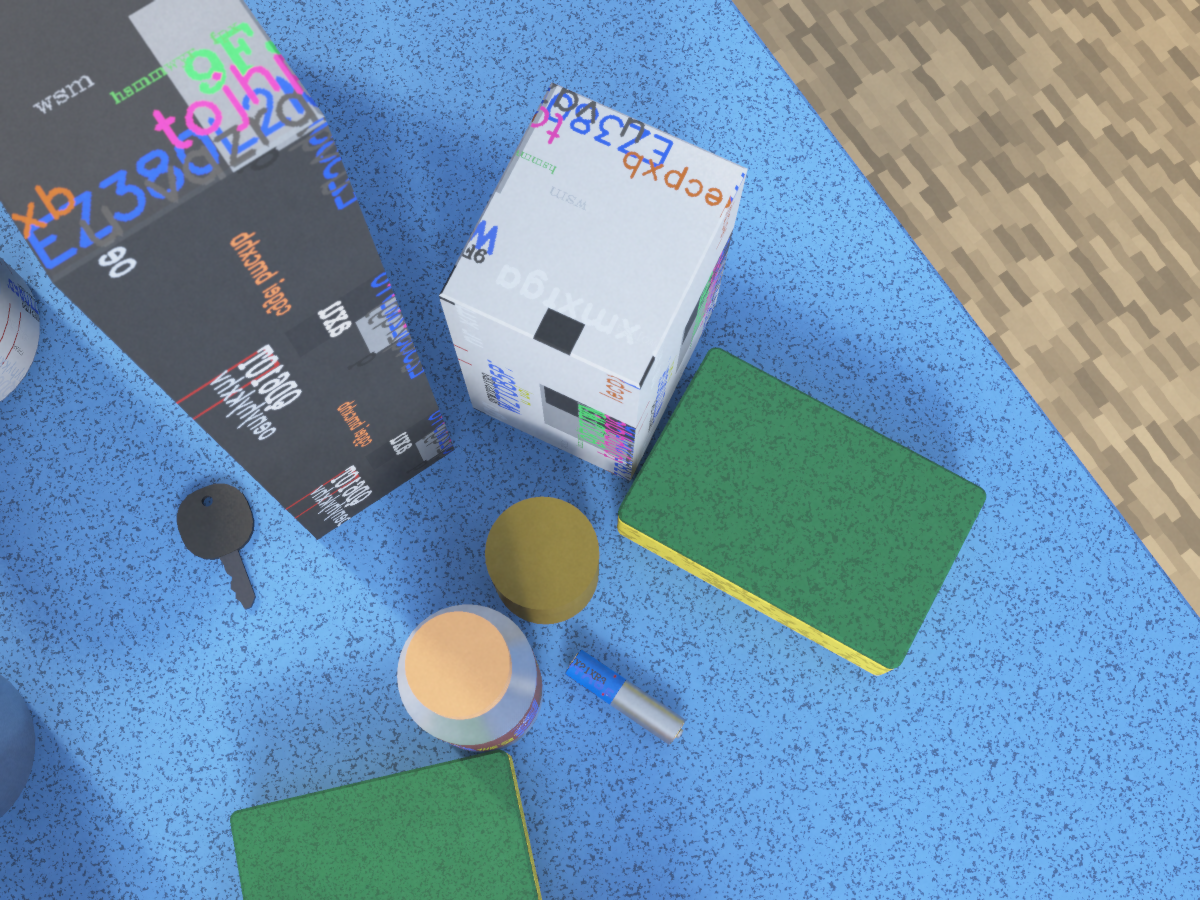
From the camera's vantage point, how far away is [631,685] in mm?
530

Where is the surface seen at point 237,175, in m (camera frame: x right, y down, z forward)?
(-0.068, -0.052, 0.288)

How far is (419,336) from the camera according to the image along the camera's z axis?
1.862 ft

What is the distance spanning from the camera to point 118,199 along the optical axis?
0.284 meters

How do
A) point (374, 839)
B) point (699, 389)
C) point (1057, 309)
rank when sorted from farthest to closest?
point (1057, 309)
point (699, 389)
point (374, 839)

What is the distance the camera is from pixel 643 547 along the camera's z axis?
55.0cm

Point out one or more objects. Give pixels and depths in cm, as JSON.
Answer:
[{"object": "battery", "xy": [625, 697], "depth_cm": 52.7}]

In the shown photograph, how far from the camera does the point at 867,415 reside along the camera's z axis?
56.1 centimetres

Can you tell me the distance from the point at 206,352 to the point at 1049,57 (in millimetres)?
1331

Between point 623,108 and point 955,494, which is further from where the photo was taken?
point 623,108

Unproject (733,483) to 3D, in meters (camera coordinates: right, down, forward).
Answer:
(0.046, 0.011, 0.523)

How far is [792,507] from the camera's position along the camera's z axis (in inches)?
20.50

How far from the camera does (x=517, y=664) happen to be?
45.6cm

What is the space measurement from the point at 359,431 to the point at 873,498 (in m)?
0.177

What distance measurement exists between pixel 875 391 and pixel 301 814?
0.827 feet

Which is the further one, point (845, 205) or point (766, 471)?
point (845, 205)

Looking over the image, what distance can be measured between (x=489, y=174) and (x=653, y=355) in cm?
17.8

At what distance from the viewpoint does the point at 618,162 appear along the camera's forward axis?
446 millimetres
